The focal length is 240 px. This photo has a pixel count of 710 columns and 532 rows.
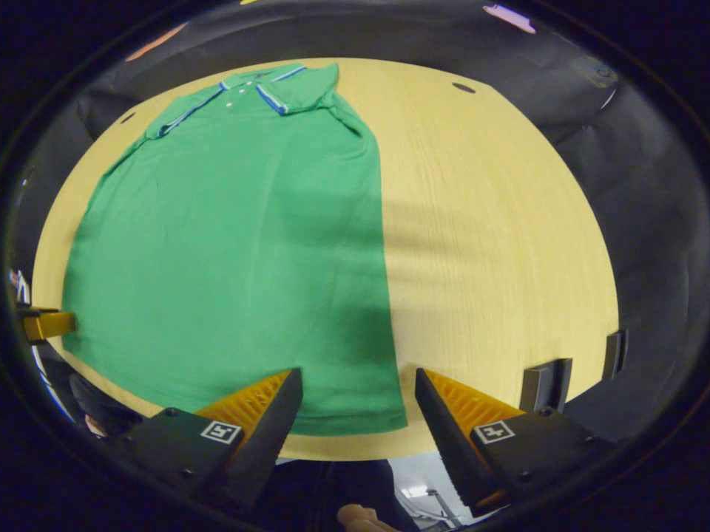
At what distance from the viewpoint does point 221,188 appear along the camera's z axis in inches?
7.20

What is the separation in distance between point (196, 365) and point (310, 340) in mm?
98

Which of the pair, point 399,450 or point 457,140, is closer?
point 399,450

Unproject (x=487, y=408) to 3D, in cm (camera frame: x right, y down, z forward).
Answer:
(6.4, 7.8, 8.1)

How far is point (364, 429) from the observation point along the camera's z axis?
137 millimetres

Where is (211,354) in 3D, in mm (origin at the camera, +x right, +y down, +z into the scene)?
(-109, 74, 143)

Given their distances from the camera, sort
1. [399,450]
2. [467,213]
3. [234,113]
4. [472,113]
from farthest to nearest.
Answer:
[472,113]
[234,113]
[467,213]
[399,450]

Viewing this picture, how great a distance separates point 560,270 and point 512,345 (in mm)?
115

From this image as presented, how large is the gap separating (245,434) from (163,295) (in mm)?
152

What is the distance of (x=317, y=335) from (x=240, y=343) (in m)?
0.06

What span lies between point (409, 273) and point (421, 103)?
301mm

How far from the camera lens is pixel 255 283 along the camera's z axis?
163 millimetres

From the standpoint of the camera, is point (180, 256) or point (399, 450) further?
point (180, 256)

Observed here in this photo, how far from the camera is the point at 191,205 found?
0.575 ft

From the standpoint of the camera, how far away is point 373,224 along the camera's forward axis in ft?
0.60

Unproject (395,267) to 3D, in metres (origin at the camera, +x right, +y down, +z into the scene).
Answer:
(0.030, 0.001, 0.173)

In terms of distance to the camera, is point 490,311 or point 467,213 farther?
point 467,213

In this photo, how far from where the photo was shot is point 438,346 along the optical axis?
0.519 feet

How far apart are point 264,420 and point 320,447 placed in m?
0.10

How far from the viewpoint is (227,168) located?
0.19 metres

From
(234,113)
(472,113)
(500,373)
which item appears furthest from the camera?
(472,113)

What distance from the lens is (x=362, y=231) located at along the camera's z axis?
180 millimetres

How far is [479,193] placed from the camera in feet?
0.67
